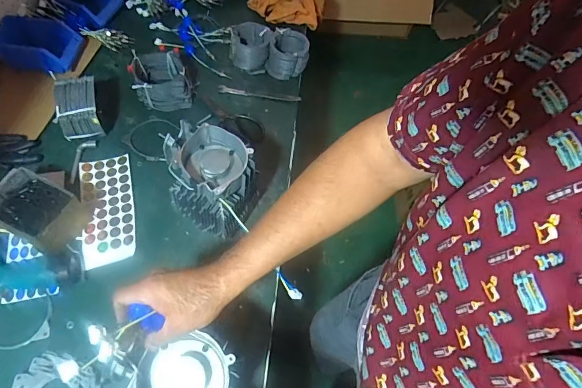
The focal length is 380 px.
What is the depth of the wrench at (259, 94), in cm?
96.9
